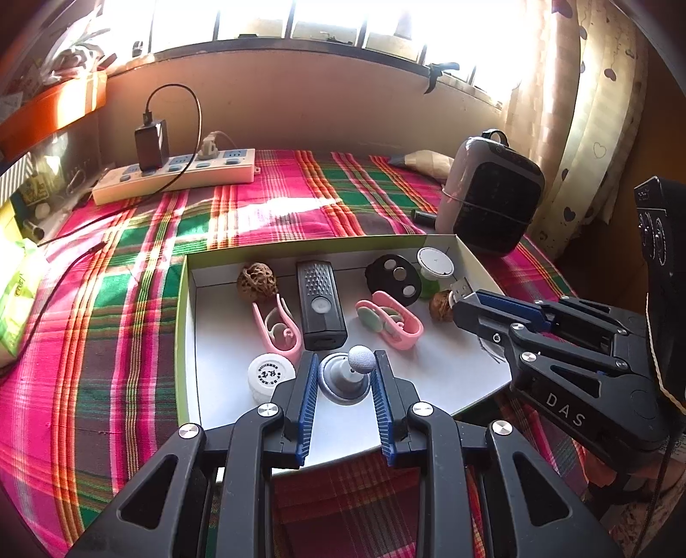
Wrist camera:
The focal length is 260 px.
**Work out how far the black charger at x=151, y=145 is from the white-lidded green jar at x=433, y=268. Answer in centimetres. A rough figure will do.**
distance from the black charger at x=151, y=145 to the white-lidded green jar at x=433, y=268 is roughly 37 centimetres

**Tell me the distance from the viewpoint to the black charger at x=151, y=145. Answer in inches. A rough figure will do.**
The black charger at x=151, y=145 appears at a camera distance of 10 inches.

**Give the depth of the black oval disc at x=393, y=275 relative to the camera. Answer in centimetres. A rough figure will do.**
The camera sees the black oval disc at x=393, y=275 at a depth of 20 centimetres.

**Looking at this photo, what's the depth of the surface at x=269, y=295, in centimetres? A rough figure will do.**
The estimated depth of the surface at x=269, y=295 from the camera is 17 centimetres.

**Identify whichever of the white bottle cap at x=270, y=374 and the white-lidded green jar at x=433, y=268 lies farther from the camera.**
Of the white bottle cap at x=270, y=374 and the white-lidded green jar at x=433, y=268, the more distant from the viewpoint is the white-lidded green jar.

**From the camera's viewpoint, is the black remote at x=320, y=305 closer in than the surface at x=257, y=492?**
nope

